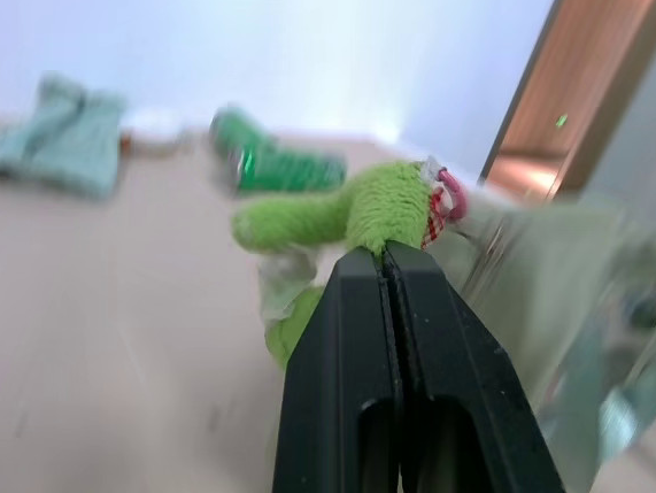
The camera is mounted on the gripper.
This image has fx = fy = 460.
Can you tell if the spot at column 70, row 130 is more than 320 mm away from the camera? Yes.
Need depth of the spot at column 203, row 187 from the camera. [mm] A rough figure will do. 499 mm.
Between the spot at column 380, row 64 and the spot at column 217, row 197, what's closest to the camera? The spot at column 217, row 197.
How far is the spot at column 154, row 480 from me, looking through this camera (mm)? A rough figure will do. 203 mm.
Can you tell how far the spot at column 310, row 222 is from the camera (mm)? A rough figure will do. 118 mm.
what is distance of the spot at column 511, row 385 to the camera
[mm] A rough figure will do. 62 mm.
